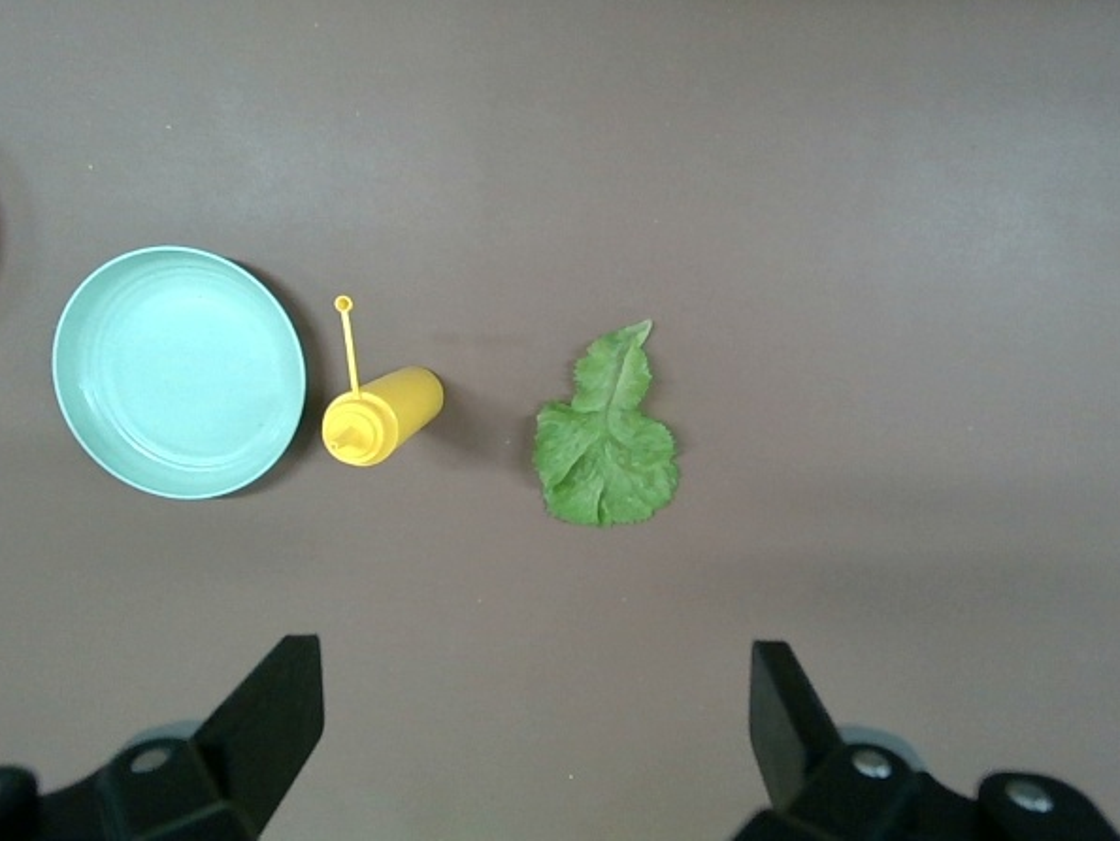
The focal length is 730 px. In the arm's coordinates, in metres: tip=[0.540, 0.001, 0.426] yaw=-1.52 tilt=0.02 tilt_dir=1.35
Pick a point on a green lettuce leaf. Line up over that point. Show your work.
Green lettuce leaf: at (606, 434)
Going straight down, the gripper lands at: (583, 409)
Gap right in the picture ≈ 0.017 m
Gap up in the picture ≈ -0.021 m
Picture right, in the arm's axes = (cos(yaw), sin(yaw)) = (cos(-1.52), sin(-1.52)) = (0.051, -0.999)
Picture up, in the arm's axes = (-sin(yaw), cos(yaw)) = (0.999, 0.051)
Move = gap right · picture right + gap up · picture up = 0.017 · (0.051, -0.999) + (-0.021) · (0.999, 0.051) = (-0.020, -0.018) m
New position = tip + move = (0.540, 0.001) + (-0.020, -0.018) = (0.520, -0.017) m
Length of the move = √((-0.020)² + (-0.018)²) = 0.027 m
Lined up before the move (within 0.02 m)? 0.027 ≥ 0.02, so no
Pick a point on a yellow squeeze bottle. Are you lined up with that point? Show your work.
Yellow squeeze bottle: at (383, 413)
Going straight down, the gripper lands at: (583, 409)
Gap right in the picture ≈ -0.119 m
Gap up in the picture ≈ 0.016 m
Picture right, in the arm's axes = (cos(yaw), sin(yaw)) = (cos(-1.52), sin(-1.52)) = (0.051, -0.999)
Picture up, in the arm's axes = (-sin(yaw), cos(yaw)) = (0.999, 0.051)
Move = gap right · picture right + gap up · picture up = -0.119 · (0.051, -0.999) + 0.016 · (0.999, 0.051) = (0.010, 0.120) m
New position = tip + move = (0.540, 0.001) + (0.010, 0.120) = (0.550, 0.121) m
Length of the move = √(0.010² + 0.120²) = 0.120 m
Lined up (within 0.02 m)? 0.120 ≥ 0.02, so no
